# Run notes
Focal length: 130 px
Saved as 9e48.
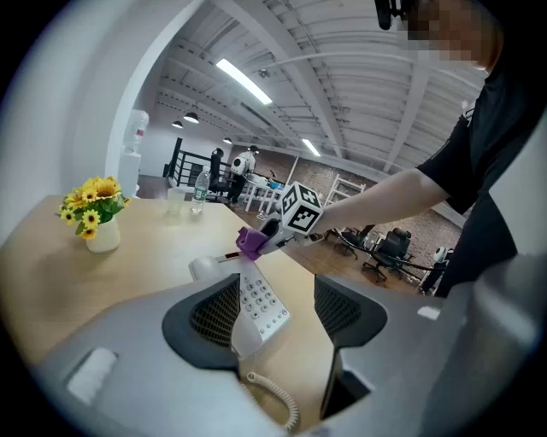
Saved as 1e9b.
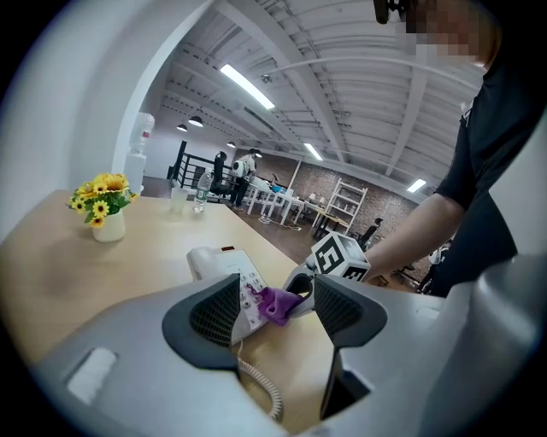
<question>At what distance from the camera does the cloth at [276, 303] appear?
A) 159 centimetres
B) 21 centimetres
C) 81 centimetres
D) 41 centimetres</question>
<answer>B</answer>
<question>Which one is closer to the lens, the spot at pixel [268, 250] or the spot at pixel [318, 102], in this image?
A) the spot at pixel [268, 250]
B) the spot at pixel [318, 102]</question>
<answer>A</answer>
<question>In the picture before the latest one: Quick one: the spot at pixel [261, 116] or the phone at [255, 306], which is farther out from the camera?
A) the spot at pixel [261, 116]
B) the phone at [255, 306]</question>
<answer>A</answer>
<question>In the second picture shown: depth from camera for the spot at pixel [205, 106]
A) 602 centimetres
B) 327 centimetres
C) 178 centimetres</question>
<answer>B</answer>
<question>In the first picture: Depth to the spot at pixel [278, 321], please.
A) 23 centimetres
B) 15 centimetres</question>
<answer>A</answer>
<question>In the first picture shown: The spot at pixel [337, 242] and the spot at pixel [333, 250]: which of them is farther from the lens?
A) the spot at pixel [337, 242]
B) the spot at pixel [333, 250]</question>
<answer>A</answer>
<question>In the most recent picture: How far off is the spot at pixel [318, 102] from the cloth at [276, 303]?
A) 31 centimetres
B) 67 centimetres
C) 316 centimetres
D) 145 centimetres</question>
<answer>C</answer>
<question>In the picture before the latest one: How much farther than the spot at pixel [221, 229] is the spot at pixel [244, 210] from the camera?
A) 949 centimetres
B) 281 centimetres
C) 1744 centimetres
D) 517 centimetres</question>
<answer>B</answer>
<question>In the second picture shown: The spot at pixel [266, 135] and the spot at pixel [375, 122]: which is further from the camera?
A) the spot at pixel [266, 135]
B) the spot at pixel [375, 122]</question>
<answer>A</answer>
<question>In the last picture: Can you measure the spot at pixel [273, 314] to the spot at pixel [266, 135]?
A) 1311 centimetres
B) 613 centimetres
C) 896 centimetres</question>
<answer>B</answer>
